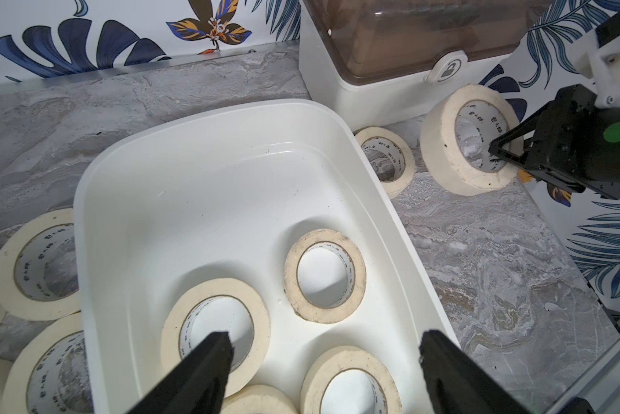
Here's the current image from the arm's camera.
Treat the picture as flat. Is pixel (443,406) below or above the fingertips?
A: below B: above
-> A
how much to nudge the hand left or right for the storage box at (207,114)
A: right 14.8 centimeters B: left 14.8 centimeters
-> B
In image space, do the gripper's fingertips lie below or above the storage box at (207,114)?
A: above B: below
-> B
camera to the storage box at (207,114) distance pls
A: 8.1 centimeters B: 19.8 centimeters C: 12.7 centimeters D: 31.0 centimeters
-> D
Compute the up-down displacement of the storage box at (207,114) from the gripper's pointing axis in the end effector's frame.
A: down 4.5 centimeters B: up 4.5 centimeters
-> B
